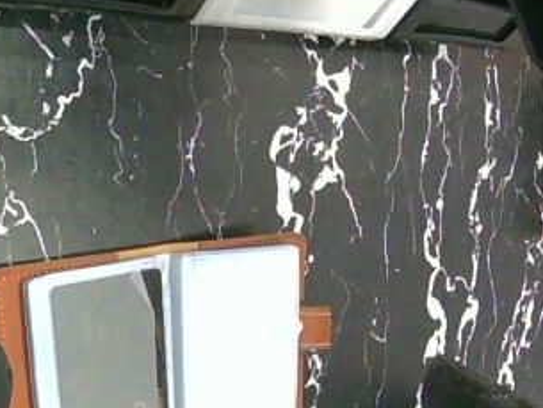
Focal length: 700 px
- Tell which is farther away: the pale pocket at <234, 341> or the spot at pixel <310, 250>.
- the spot at pixel <310, 250>
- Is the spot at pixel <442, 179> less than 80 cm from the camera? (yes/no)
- yes
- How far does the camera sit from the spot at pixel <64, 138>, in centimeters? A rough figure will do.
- around 28 cm
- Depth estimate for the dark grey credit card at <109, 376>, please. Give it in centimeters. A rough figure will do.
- around 29 cm
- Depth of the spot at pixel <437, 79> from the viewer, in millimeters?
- around 456 mm
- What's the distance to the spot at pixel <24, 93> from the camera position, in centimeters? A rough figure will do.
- around 27 cm
